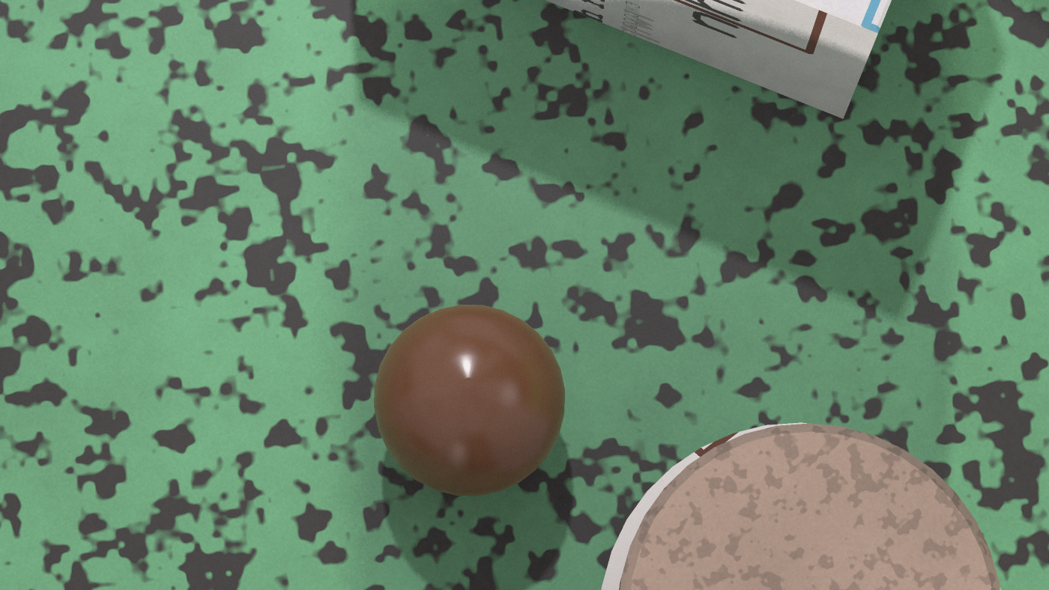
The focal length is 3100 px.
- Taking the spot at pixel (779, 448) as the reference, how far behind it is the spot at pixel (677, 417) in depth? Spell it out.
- eleven centimetres
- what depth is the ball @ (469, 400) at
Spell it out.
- sixty-seven centimetres
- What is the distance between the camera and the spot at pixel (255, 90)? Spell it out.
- seventy-three centimetres
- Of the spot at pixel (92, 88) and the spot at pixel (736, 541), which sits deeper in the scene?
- the spot at pixel (92, 88)
